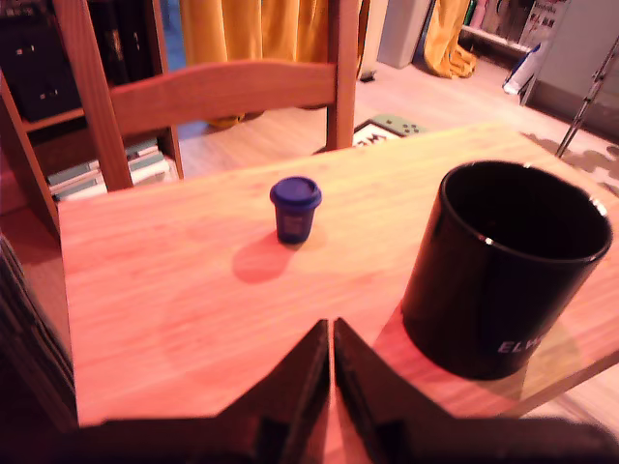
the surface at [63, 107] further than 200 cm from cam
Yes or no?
no
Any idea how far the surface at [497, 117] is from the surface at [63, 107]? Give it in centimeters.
about 183.4 cm
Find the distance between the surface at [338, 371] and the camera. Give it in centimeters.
about 10.6 cm
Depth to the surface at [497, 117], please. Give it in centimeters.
about 209.9 cm
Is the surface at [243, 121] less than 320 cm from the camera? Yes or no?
yes
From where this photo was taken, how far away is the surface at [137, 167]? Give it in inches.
about 49.8 in
